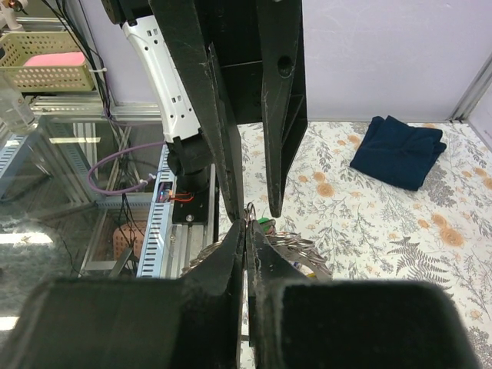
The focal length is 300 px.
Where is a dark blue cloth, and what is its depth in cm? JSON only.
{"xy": [397, 153], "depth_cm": 70.1}
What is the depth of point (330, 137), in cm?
78.4
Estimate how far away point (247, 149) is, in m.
0.741
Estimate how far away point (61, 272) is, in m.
0.517
